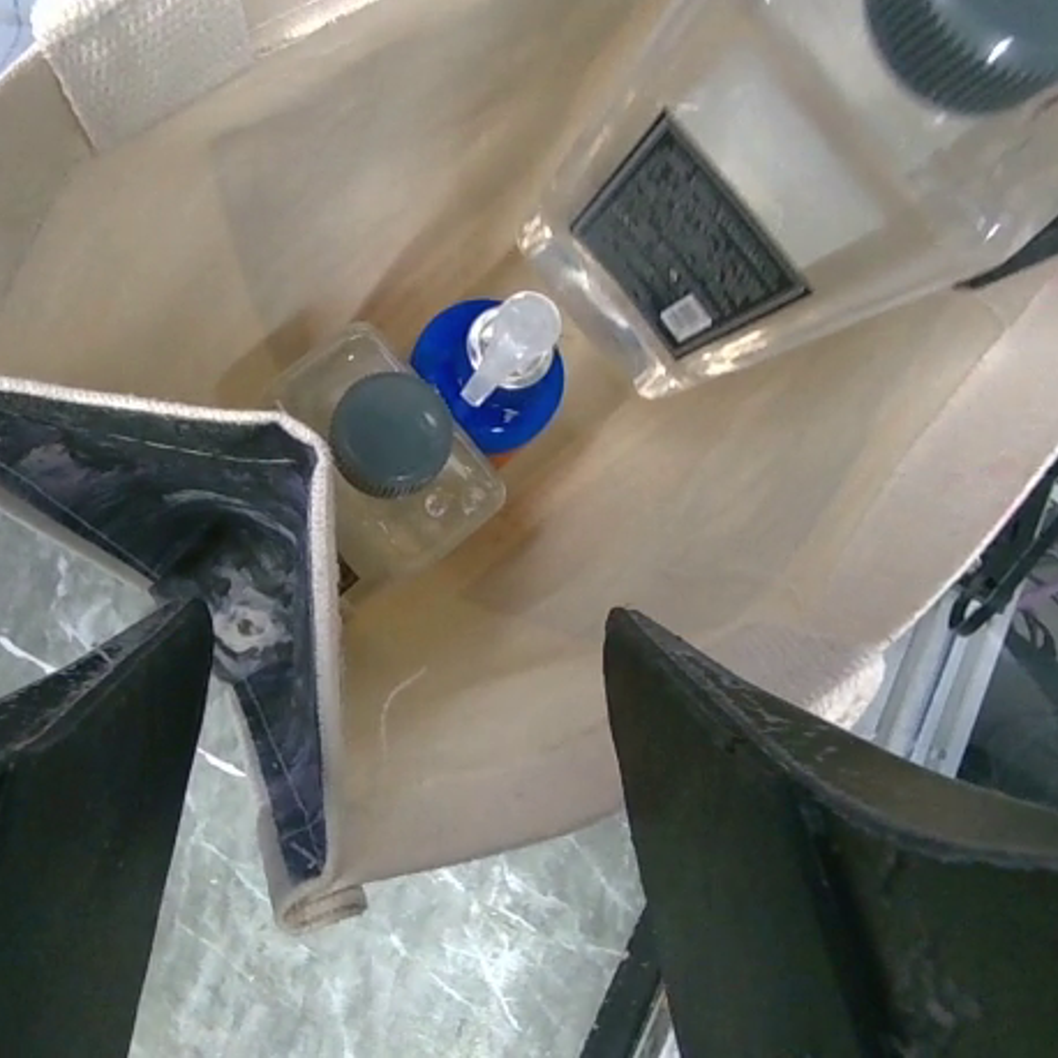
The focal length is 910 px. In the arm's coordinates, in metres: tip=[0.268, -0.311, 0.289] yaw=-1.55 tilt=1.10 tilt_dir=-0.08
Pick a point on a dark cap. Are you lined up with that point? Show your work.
Dark cap: pixel (393, 428)
Where the gripper would land if lowered straight down: (313, 681)
Gap right in the picture ~ 0.009 m
Gap up in the picture ~ 0.065 m
Picture right, in the arm's axes = (cos(yaw), sin(yaw)) = (cos(-1.55), sin(-1.55)) = (0.021, -1.000)
Picture up, in the arm's axes = (-sin(yaw), cos(yaw)) = (1.000, 0.021)
Move = gap right * picture right + gap up * picture up = 0.009 * (0.021, -1.000) + 0.065 * (1.000, 0.021) = (0.065, -0.008) m
Target = tip + move = (0.268, -0.311) + (0.065, -0.008) = (0.333, -0.319) m
Distance to move = sqrt(0.065**2 + (-0.008)**2) = 0.065 m
Lined up (within 0.02 m)? 0.065 >= 0.02, so no
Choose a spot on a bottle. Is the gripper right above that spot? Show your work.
Bottle: pixel (839, 132)
Where the gripper would land if lowered straight down: (313, 681)
Gap right in the picture ~ 0.072 m
Gap up in the picture ~ 0.086 m
Picture right, in the arm's axes = (cos(yaw), sin(yaw)) = (cos(-1.55), sin(-1.55)) = (0.021, -1.000)
Picture up, in the arm's axes = (-sin(yaw), cos(yaw)) = (1.000, 0.021)
Move = gap right * picture right + gap up * picture up = 0.072 * (0.021, -1.000) + 0.086 * (1.000, 0.021) = (0.088, -0.070) m
Target = tip + move = (0.268, -0.311) + (0.088, -0.070) = (0.356, -0.381) m
Distance to move = sqrt(0.088**2 + (-0.070)**2) = 0.112 m
Lined up (within 0.02 m)? 0.112 >= 0.02, so no
